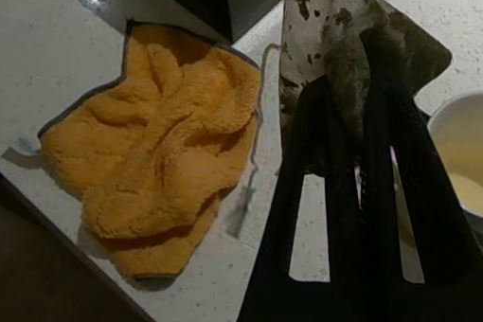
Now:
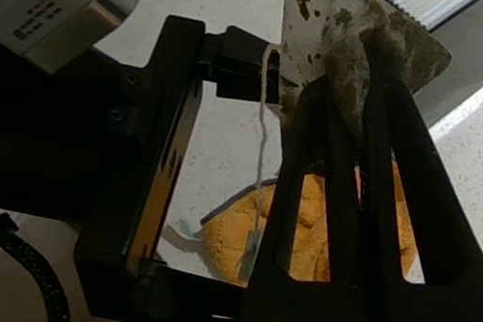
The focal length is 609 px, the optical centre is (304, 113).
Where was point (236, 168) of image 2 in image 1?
[74, 82]
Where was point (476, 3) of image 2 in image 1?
out of view
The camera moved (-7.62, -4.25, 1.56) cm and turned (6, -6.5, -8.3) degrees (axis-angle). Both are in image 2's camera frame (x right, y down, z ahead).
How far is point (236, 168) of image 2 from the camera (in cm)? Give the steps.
In image 1: (74, 82)
Lens distortion: small
Without the rotation = (74, 82) rotated by (-6, 6.5, 8.3) degrees = (152, 119)
Shift in x = 152 − 236 = -84 px
Pixels from centre = 152 − 304 = -152 px
Depth = (focal length × move right − pixels from centre × move ahead) ÷ shift = (609 × (-7.62) − (-152) × 1.56) ÷ (-84) = (-4640.58 − (-237.12)) ÷ (-84) = -4403.46 ÷ (-84) = 52.4 cm
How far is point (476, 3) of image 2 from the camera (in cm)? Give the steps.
In image 1: out of view, so can't triangulate
Depth ≈ 42.5 cm
